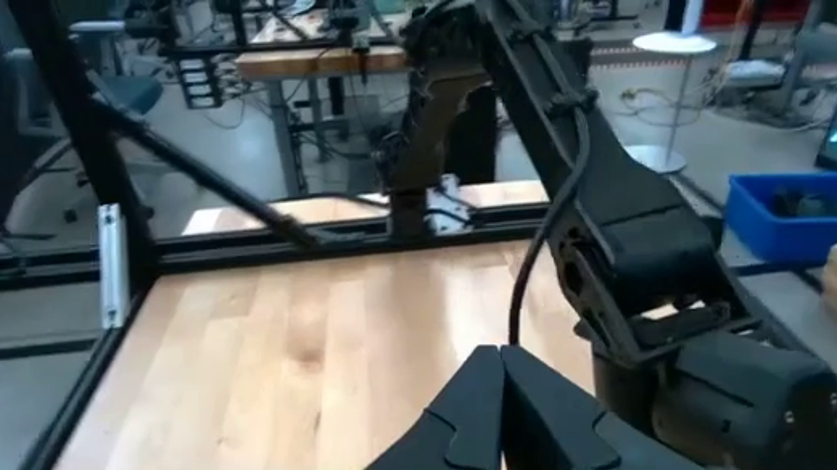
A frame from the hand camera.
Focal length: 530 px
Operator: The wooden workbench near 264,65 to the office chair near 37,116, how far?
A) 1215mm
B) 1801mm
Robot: B)
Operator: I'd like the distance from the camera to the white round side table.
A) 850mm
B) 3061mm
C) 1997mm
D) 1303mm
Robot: B)
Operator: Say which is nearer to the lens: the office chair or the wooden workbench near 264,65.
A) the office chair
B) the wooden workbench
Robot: B)
